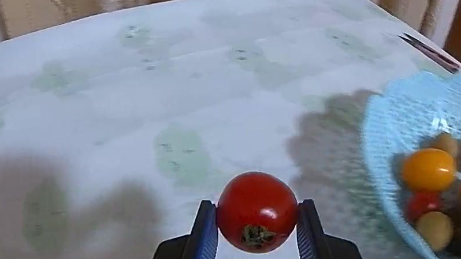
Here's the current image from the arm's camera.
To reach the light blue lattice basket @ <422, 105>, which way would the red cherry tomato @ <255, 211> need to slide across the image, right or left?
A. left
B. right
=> B
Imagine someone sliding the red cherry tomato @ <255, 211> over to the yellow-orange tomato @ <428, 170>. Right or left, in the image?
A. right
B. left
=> A
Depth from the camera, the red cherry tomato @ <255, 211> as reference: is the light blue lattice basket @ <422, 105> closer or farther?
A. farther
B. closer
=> A
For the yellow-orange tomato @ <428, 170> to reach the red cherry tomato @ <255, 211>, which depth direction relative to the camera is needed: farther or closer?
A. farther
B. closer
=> B
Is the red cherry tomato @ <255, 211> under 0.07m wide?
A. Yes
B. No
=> A
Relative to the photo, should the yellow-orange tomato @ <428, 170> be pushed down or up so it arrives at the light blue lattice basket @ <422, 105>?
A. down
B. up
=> B
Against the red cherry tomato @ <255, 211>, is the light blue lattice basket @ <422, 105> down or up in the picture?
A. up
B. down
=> A
